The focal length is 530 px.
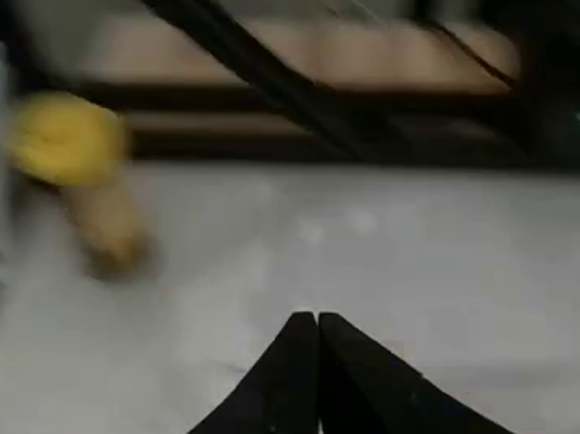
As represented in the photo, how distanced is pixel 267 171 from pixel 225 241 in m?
0.065

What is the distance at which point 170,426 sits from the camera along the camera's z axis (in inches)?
10.51

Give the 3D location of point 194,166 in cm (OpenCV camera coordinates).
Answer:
(-6.9, -3.6, 38.0)

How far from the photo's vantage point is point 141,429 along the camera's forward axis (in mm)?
266

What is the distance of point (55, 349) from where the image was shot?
0.294 m

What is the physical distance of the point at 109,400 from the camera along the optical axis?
0.276m

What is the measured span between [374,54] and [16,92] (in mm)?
289

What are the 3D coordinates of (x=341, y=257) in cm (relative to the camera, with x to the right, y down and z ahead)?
(3.2, 2.6, 33.2)

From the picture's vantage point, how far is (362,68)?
0.455m

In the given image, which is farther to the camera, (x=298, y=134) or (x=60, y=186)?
(x=298, y=134)

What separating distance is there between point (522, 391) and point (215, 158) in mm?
247

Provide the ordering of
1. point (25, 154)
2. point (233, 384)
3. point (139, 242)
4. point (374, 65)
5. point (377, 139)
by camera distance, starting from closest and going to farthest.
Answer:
point (25, 154)
point (233, 384)
point (139, 242)
point (377, 139)
point (374, 65)

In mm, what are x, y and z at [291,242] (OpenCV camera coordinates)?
(1, 17, 338)

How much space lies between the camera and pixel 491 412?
27.1 centimetres

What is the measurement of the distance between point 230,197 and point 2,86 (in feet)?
0.538

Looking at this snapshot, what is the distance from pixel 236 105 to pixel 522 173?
0.213 m

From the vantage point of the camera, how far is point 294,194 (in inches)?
14.31

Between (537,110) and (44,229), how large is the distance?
0.336 meters

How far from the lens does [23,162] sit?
0.805ft

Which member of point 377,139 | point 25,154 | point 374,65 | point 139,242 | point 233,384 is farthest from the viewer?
point 374,65

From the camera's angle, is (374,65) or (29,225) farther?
(374,65)

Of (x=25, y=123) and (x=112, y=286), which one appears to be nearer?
(x=25, y=123)

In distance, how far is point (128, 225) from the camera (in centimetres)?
29.7
